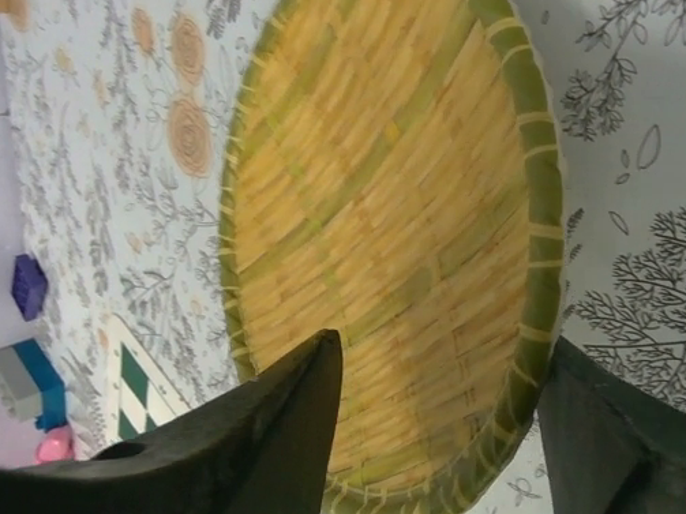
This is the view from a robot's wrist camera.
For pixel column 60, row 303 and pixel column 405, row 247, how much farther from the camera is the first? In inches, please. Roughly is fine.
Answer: Roughly 13 inches.
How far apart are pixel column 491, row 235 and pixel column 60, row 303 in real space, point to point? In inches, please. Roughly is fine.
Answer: Just about 18 inches.
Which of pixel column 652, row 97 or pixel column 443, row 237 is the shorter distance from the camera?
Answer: Pixel column 652, row 97, it seems.
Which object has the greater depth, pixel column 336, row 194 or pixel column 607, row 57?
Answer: Looks like pixel column 336, row 194.
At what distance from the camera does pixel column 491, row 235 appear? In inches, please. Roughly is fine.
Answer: 6 inches or so.
